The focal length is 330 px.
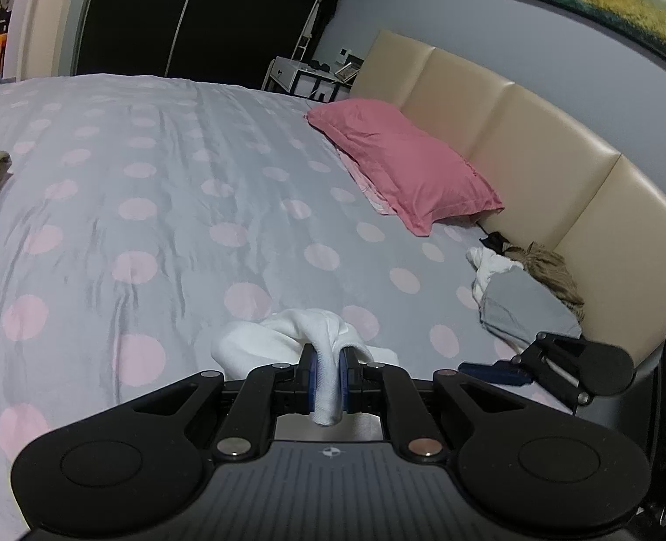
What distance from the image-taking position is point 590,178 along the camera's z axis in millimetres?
733

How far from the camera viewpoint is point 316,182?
0.839 metres

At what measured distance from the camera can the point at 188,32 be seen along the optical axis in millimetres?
1680

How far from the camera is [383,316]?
0.551 metres

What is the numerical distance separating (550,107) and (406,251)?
0.763 m

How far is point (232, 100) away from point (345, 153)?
0.541 metres

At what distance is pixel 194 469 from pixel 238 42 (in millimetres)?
2603

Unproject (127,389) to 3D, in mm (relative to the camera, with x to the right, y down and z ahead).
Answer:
(-224, 129, 285)

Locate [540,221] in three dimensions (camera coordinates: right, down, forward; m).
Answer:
(0.677, -0.162, 0.895)

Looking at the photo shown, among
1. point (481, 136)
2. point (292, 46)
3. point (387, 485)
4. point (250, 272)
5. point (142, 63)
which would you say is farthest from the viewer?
point (292, 46)

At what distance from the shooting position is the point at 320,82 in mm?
1673

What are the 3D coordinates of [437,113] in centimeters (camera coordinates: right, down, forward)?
(44.5, -66.7, 121.2)

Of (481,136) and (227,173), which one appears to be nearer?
(227,173)

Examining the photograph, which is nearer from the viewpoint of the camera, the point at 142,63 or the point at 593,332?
the point at 593,332

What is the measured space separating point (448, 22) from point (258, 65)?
1492mm

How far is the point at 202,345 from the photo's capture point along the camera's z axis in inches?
14.71

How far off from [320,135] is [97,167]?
0.837 m

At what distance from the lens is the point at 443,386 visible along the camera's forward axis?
9.0cm

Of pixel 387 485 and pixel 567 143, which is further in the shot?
pixel 567 143

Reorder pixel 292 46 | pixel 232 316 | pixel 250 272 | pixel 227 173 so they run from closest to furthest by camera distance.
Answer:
pixel 232 316 → pixel 250 272 → pixel 227 173 → pixel 292 46

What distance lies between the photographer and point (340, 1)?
189.6 centimetres

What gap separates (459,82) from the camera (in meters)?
1.101

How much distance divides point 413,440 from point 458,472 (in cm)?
1.4
